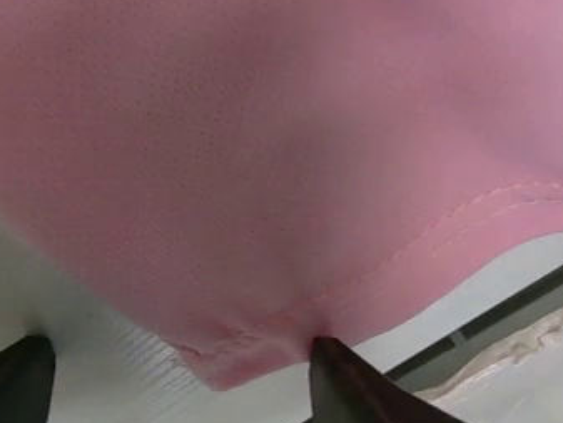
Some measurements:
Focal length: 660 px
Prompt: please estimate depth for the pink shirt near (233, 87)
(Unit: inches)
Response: 4.2

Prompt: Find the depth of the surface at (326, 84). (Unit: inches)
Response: 4.4

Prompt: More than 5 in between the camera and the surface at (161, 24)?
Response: nope

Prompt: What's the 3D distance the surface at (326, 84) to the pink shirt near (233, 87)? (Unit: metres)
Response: 0.016

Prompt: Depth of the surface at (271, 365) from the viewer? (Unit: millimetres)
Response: 160

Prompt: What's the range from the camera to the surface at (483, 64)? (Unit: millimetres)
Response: 117

